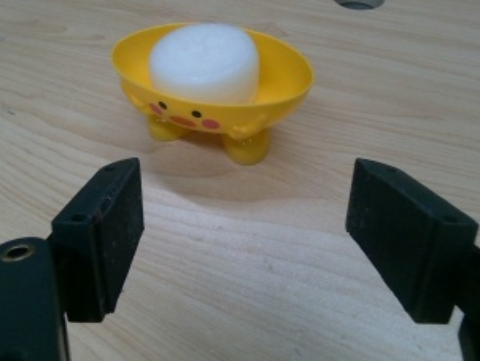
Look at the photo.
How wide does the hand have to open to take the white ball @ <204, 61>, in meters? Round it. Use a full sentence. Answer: In reality, the white ball @ <204, 61> is 0.06m wide.
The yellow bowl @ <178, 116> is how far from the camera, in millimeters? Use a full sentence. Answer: The yellow bowl @ <178, 116> lies at roughly 196mm from the camera.
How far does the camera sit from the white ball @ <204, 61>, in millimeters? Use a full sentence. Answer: The z-distance from the camera to the white ball @ <204, 61> is 190mm.
